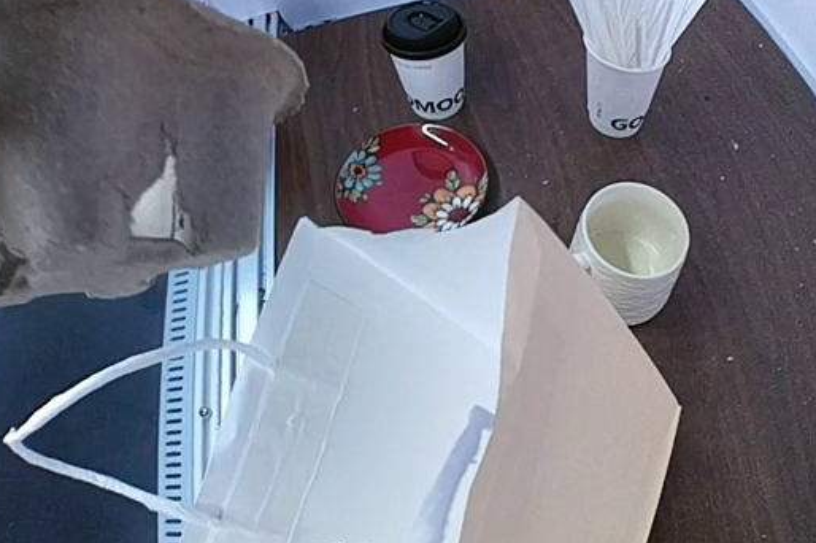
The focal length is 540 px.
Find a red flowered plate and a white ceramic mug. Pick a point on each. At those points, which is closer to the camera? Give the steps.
Red flowered plate: pixel (419, 173), depth ~ 54.8 cm
White ceramic mug: pixel (631, 237), depth ~ 42.9 cm
Compare the depths: 42.9 < 54.8
Answer: white ceramic mug
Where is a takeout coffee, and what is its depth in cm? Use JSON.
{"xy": [423, 34], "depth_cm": 47.8}
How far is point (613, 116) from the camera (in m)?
0.489
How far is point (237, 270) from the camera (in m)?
0.561
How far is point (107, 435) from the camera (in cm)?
51.2
